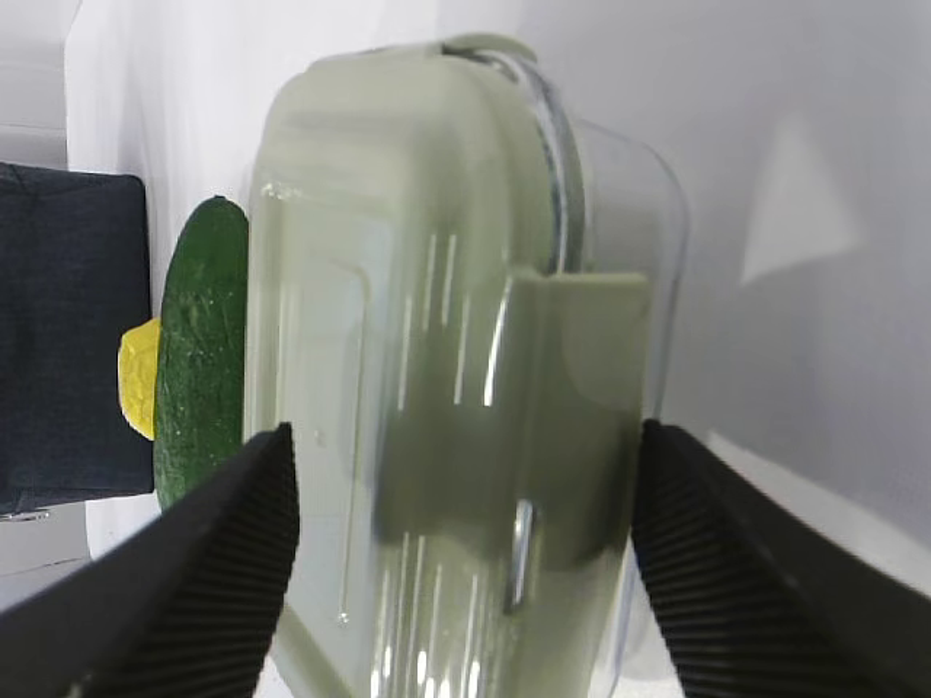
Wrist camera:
- how much to nudge the hand left or right for the box at 438,291
- left 0.3 centimetres
- The box at 438,291: how far above or below the gripper axis, as the wrist camera sees it?
- up 3.3 centimetres
